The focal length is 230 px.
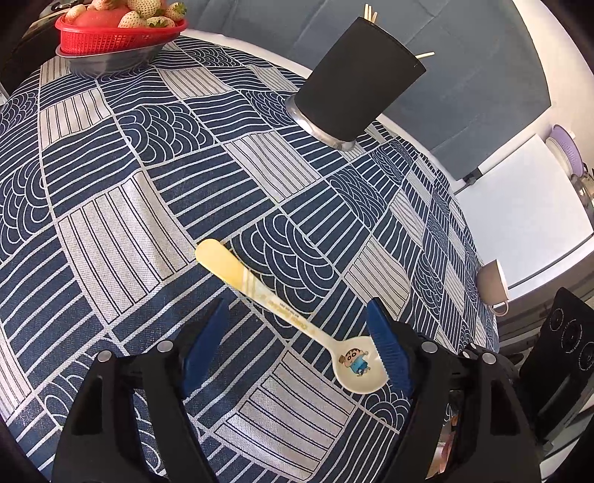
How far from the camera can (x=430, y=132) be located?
55.0 cm

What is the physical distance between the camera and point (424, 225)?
1.073 ft

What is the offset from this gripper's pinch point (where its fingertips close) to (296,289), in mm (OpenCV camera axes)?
(1, -2, 22)

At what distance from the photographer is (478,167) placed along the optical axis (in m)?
0.67

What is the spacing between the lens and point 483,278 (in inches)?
14.62

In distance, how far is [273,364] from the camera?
0.12 meters

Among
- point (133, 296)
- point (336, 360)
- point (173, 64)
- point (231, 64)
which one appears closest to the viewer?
point (133, 296)

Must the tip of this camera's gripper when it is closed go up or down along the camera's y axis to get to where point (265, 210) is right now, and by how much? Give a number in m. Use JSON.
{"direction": "up", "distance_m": 0.059}

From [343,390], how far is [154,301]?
134 mm

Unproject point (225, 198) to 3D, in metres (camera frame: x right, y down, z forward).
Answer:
(-0.050, -0.031, 0.155)

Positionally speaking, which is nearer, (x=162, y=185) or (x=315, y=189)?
(x=162, y=185)

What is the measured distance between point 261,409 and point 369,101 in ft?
0.99

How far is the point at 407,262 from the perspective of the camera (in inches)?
9.65

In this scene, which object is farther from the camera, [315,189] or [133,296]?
[315,189]

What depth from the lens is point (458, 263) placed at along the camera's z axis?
358 mm

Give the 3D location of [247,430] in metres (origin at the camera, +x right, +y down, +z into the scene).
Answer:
(-0.027, 0.104, 0.092)

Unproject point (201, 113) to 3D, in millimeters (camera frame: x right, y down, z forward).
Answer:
(-90, -122, 179)

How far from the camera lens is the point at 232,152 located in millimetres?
178

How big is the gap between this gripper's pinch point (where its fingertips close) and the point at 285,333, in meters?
0.02

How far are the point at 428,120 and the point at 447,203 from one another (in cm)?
25.0

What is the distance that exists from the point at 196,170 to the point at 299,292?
0.12 meters

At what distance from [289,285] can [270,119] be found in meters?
0.19

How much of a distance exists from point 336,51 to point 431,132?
0.52 metres

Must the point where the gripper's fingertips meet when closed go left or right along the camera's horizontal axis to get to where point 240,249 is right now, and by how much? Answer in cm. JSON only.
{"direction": "left", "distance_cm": 3.5}

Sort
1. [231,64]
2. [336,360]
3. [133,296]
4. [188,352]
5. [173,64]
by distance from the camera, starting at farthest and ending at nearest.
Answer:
[231,64], [173,64], [336,360], [133,296], [188,352]

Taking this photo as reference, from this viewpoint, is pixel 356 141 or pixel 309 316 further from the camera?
pixel 356 141

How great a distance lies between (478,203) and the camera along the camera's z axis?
0.71 m
